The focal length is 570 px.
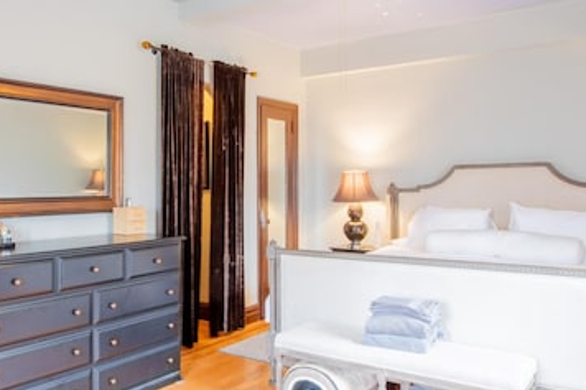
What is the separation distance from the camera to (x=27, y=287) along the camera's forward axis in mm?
2743

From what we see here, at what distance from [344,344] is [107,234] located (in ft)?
5.87

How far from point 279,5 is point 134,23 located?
1104 millimetres

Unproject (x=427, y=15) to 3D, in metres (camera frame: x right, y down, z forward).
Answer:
(1.09, -1.48, 4.81)

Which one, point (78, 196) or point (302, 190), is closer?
point (78, 196)

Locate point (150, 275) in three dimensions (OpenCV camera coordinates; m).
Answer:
(-0.89, 0.50, 3.48)

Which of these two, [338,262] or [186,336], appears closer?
[338,262]

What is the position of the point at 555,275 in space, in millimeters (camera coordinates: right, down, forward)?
(1216, 374, 2844)

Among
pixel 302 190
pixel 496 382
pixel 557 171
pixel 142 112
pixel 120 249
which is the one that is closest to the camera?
pixel 496 382

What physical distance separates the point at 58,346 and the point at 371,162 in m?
3.69

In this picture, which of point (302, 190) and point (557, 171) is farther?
point (302, 190)

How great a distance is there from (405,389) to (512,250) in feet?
4.86

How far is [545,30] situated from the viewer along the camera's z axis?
186 inches

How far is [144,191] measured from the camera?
413 cm

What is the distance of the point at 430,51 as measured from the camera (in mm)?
5245

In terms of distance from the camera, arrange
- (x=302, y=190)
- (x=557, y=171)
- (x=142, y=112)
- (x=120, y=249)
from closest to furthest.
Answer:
1. (x=120, y=249)
2. (x=142, y=112)
3. (x=557, y=171)
4. (x=302, y=190)

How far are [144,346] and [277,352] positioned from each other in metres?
0.86

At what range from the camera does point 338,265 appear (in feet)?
11.3

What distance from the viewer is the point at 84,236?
12.0 ft

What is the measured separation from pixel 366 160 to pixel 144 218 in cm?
265

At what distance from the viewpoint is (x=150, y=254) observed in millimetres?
3488

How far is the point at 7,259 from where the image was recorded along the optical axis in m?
2.64

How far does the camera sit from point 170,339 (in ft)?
11.9
